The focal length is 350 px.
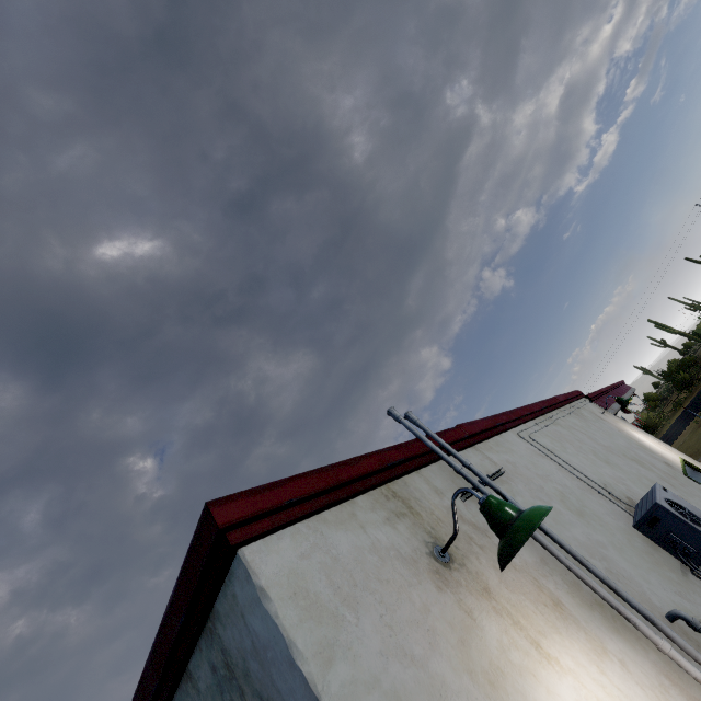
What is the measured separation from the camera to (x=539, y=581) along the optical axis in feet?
8.00

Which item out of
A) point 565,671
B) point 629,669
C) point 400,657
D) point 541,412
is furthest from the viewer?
point 541,412

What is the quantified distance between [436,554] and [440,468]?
106 cm

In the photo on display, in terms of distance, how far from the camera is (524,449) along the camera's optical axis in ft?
14.8

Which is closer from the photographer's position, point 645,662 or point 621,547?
point 645,662

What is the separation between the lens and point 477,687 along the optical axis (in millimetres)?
1627

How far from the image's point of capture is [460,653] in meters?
1.74

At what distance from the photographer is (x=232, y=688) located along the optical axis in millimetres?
1738

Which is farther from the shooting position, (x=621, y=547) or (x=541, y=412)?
(x=541, y=412)

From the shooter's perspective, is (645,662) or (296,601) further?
(645,662)

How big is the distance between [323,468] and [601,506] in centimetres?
351

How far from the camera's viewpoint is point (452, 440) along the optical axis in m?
3.67

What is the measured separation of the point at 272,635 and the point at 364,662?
417 mm

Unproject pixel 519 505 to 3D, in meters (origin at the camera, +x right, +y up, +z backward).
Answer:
(1.44, -1.32, -2.98)

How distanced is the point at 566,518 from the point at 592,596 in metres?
0.93

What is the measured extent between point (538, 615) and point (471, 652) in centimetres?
69

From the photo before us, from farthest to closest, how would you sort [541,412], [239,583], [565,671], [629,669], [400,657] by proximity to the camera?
[541,412] > [629,669] > [565,671] > [239,583] > [400,657]

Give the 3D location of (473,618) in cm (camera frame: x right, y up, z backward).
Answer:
(69, -149, -195)

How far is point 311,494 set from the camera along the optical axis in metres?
2.16

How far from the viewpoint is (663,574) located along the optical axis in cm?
320

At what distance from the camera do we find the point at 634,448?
7031 mm

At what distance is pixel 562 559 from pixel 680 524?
1916mm

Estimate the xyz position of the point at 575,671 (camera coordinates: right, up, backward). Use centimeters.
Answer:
(123, -176, -192)
